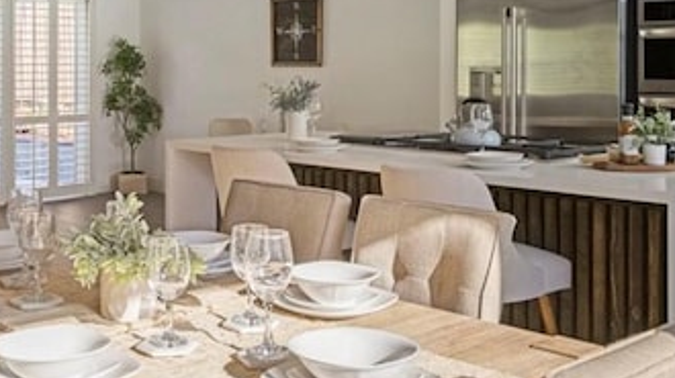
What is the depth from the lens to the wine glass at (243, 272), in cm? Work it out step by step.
Edge pixels: (249, 222), (242, 333)
Physical span across the line of sight ≈ 20.7 cm
Apparent span = √((249 − 242)² + (333 − 222)²) = 111 px
Focal length ≈ 880 px
Distance from the camera = focal length × physical span / apparent span = 880 × 20.7 / 111 = 164.1 cm
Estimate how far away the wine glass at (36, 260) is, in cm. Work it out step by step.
Edge pixels: (32, 208), (38, 310)
Physical span across the line of sight ≈ 22.2 cm
Apparent span = √((38 − 32)² + (310 − 208)²) = 102 px
Distance from the camera = focal length × physical span / apparent span = 880 × 22.2 / 102 = 191.5 cm
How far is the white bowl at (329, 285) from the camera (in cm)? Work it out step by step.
Edge pixels: (290, 275), (379, 275)
Physical span across the line of sight ≈ 19.2 cm
Apparent span = 379 − 290 = 89 px
Distance from the camera = focal length × physical span / apparent span = 880 × 19.2 / 89 = 189.8 cm
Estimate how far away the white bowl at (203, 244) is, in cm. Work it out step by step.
Edge pixels: (172, 235), (229, 239)
Physical span across the line of sight ≈ 14.9 cm
Apparent span = √((229 − 172)² + (239 − 235)²) = 57 px
Distance from the camera = focal length × physical span / apparent span = 880 × 14.9 / 57 = 230.0 cm
